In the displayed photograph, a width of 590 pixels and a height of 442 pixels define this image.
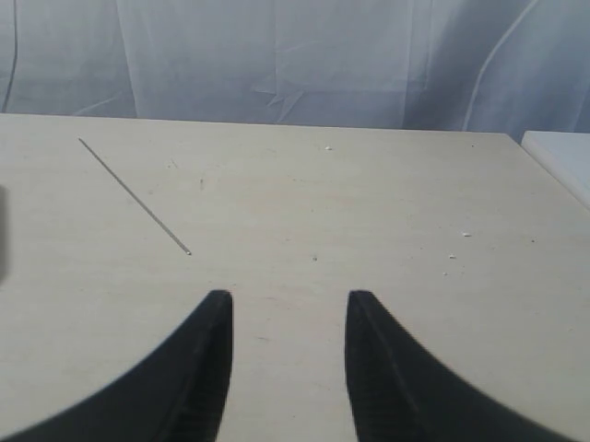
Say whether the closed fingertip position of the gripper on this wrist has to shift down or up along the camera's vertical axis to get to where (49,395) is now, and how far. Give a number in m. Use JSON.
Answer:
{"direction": "down", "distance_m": 0.091}

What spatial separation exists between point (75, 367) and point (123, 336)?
0.121 ft

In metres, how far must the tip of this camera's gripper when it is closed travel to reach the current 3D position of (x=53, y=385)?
0.251

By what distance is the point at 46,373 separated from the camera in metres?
0.305

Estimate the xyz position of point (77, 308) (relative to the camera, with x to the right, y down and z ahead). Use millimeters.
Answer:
(-166, 82, 353)

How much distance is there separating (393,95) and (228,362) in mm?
698

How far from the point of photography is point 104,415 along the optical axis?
0.064 m

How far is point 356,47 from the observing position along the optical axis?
2.320 feet

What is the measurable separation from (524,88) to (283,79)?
1.290ft

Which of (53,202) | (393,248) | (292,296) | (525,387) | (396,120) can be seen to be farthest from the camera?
(396,120)

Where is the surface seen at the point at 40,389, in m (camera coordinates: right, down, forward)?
(-0.162, 0.120, 0.294)

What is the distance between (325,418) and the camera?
0.955ft

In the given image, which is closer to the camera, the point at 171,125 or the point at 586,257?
the point at 586,257

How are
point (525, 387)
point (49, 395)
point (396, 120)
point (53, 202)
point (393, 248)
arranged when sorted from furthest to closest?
point (396, 120) → point (53, 202) → point (393, 248) → point (525, 387) → point (49, 395)

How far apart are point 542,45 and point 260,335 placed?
655 millimetres

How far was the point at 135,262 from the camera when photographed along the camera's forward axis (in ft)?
1.318

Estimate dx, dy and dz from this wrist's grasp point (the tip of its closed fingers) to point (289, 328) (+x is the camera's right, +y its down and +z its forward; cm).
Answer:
(-0.2, 6.5, 23.0)

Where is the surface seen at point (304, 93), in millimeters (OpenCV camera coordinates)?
(18, -178, 743)

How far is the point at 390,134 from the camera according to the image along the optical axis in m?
0.669

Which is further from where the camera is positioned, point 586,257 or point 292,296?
point 586,257

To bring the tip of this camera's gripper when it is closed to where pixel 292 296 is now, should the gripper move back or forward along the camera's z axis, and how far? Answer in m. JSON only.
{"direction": "forward", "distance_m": 0.259}

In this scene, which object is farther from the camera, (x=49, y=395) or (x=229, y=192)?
(x=229, y=192)

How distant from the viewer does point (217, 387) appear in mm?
97

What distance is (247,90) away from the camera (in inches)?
29.03

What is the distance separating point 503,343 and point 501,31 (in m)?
0.538

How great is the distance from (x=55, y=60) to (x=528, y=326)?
72.4cm

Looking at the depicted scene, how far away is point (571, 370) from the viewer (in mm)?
334
